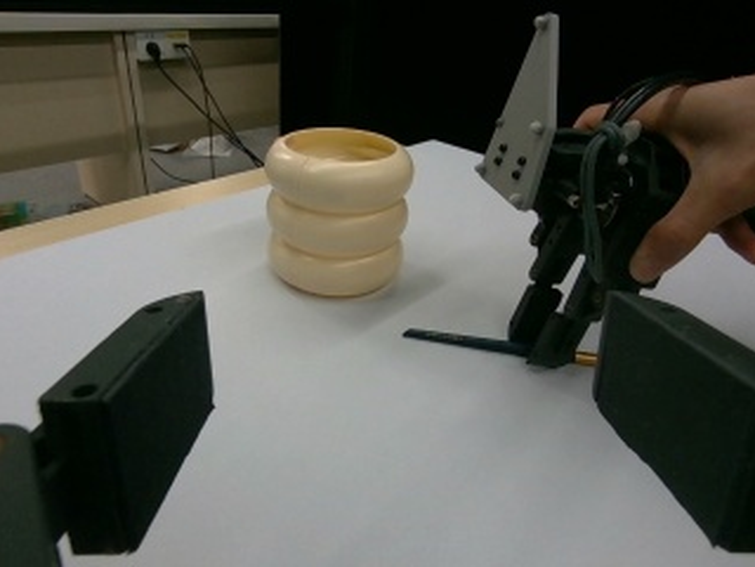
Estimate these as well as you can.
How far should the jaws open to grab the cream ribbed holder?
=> Around 0.096 metres.
